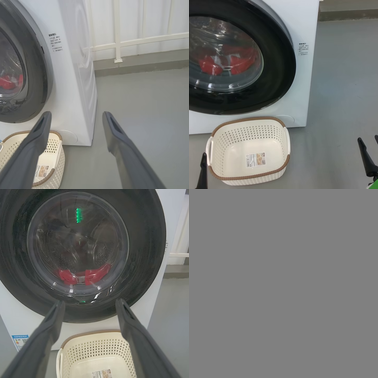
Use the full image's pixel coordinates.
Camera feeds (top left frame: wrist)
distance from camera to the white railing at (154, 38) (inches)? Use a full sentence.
Seen from the camera, the white railing at (154, 38) lies at a depth of 42.1 in.

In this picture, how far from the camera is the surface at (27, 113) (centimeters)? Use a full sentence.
The estimated depth of the surface at (27, 113) from the camera is 41.0 cm.

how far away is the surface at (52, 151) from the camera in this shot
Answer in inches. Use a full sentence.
From the lens, the surface at (52, 151) is about 21.6 in away.

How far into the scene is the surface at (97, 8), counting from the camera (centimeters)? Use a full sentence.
From the lens, the surface at (97, 8) is about 95.9 cm away.

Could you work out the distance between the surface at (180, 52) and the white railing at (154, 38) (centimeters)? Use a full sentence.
The segment joining the surface at (180, 52) and the white railing at (154, 38) has a length of 28.4 cm.

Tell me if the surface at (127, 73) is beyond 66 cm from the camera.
Yes

